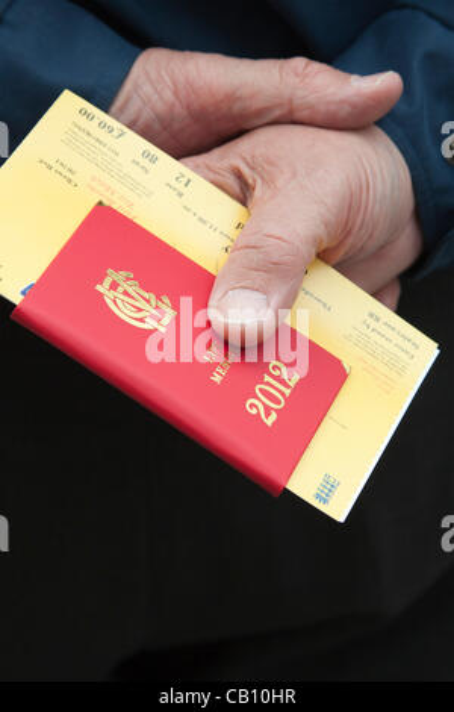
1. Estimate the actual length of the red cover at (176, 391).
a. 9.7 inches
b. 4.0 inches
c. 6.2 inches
b
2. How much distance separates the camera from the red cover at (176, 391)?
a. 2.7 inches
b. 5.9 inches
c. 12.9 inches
c
